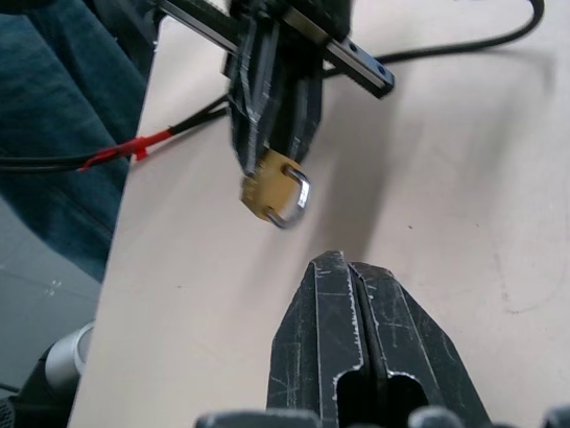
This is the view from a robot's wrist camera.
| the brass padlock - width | 0.023 meters |
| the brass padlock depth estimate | 0.155 meters |
